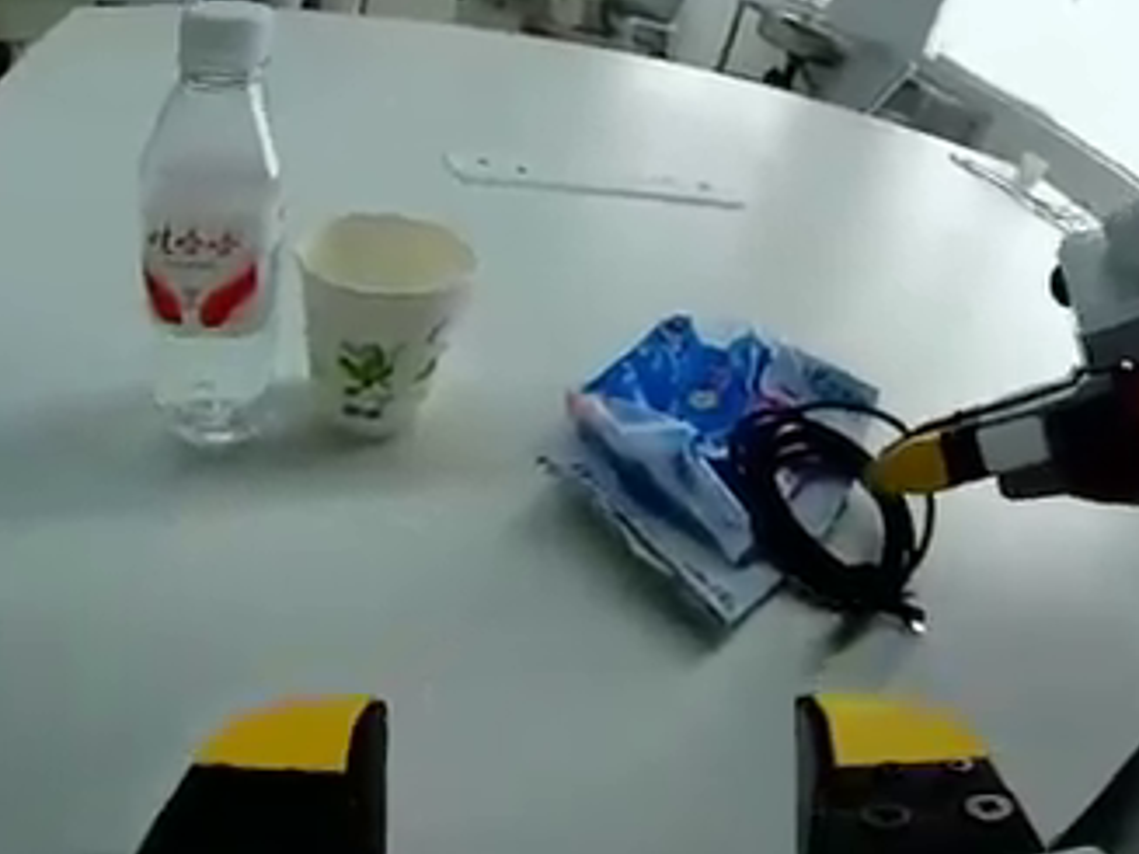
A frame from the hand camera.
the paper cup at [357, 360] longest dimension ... 94 millimeters
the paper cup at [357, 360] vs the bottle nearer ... the bottle
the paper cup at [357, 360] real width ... 57 millimeters
